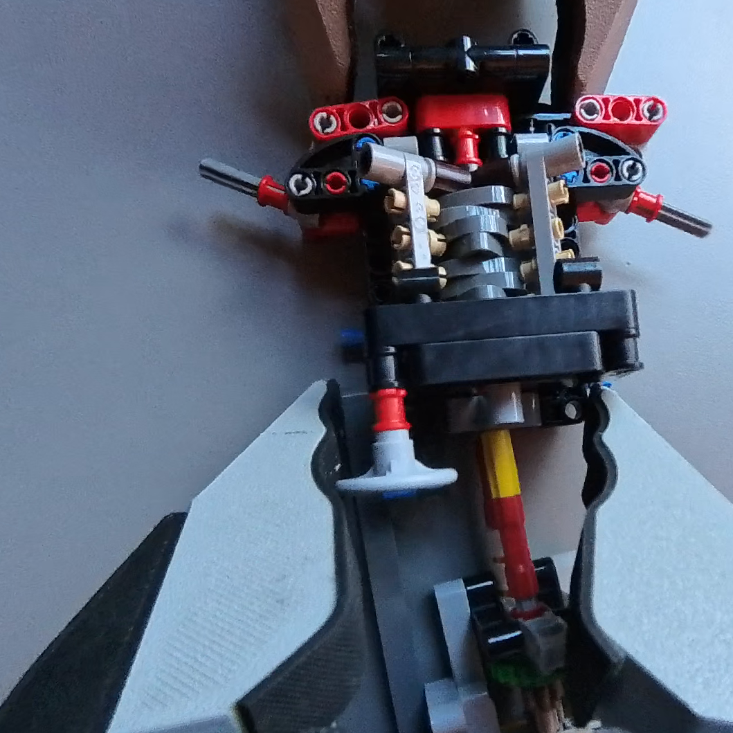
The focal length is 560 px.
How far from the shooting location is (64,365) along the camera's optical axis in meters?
0.16

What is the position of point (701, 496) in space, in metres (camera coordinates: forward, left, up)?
(0.085, -0.058, -0.022)

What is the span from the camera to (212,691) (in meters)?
0.06

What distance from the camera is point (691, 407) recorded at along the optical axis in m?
0.15

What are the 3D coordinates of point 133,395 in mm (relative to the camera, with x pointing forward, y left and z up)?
(158, 57, -10)

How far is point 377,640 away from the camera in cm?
14.3

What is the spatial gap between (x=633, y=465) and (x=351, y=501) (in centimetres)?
7.9

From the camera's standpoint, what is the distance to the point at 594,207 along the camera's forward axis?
0.15 meters

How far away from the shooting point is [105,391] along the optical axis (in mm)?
159

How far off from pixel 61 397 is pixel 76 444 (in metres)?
0.01

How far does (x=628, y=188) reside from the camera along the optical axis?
0.14 metres

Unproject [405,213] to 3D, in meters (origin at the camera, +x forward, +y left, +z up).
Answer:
(0.132, -0.011, 0.033)

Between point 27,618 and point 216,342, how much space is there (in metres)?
0.08

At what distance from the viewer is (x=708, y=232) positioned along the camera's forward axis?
0.497 ft

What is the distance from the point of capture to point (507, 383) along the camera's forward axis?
112 mm
